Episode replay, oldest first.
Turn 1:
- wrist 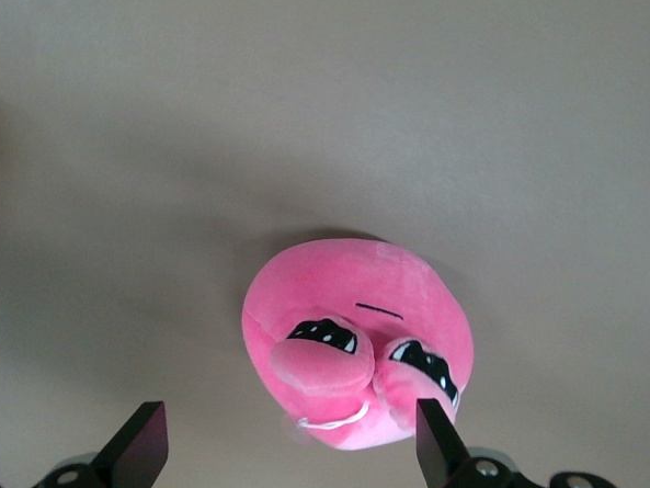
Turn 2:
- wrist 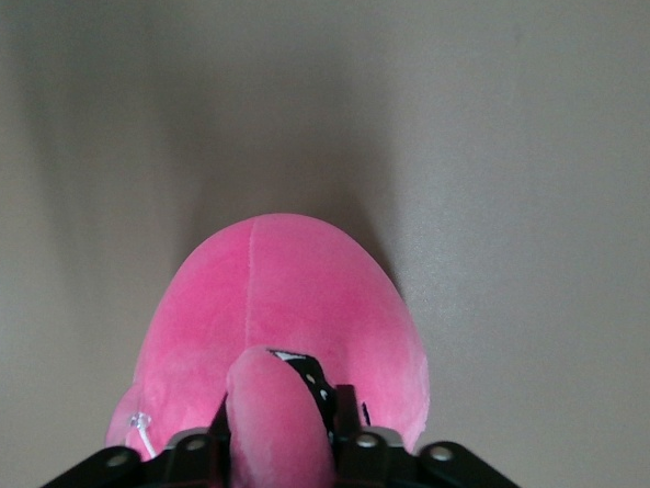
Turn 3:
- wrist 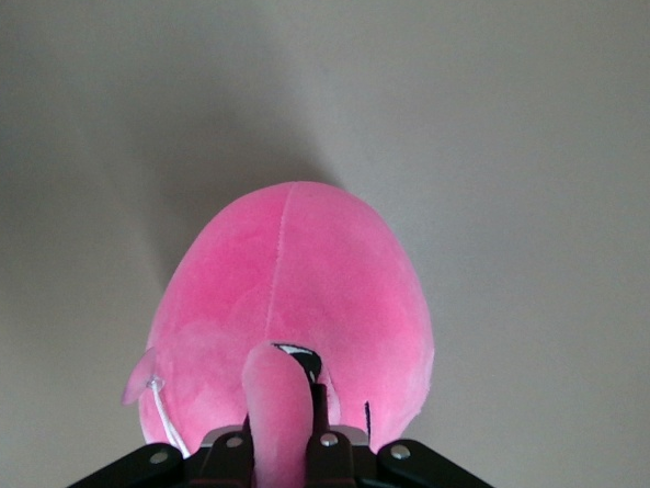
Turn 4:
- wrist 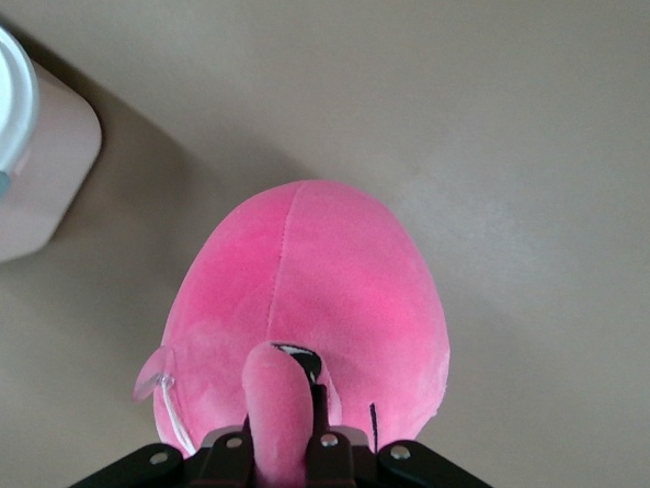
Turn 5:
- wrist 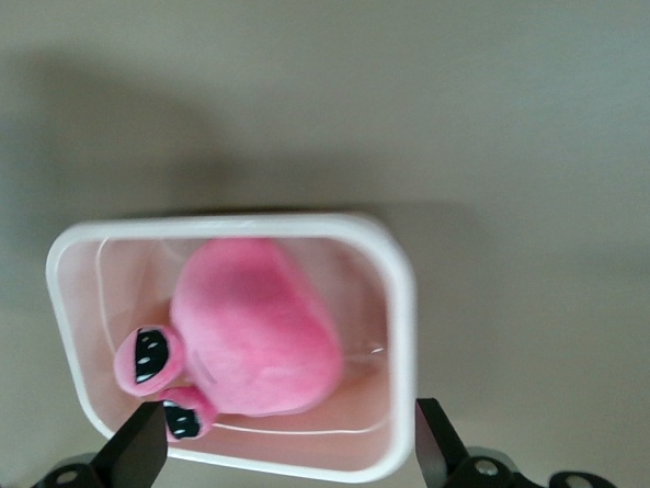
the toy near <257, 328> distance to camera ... 37 centimeters
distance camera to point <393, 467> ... 35 centimeters
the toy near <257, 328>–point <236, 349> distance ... 3 centimeters
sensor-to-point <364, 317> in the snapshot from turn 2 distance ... 19 centimeters
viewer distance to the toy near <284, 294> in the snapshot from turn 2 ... 18 centimeters
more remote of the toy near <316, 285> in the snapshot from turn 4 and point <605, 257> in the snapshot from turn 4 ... point <605, 257> in the snapshot from turn 4
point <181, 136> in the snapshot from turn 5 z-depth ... 47 centimeters
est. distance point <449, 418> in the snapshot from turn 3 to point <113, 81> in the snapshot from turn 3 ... 39 centimeters
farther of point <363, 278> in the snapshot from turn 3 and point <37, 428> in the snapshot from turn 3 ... point <37, 428> in the snapshot from turn 3
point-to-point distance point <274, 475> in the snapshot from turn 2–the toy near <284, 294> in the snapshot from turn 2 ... 7 centimeters
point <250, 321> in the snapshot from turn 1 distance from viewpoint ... 32 centimeters
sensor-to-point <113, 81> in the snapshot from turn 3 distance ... 32 centimeters
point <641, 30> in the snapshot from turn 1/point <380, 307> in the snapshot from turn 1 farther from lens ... point <641, 30> in the snapshot from turn 1
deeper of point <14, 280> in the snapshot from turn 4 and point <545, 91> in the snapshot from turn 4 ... point <14, 280> in the snapshot from turn 4
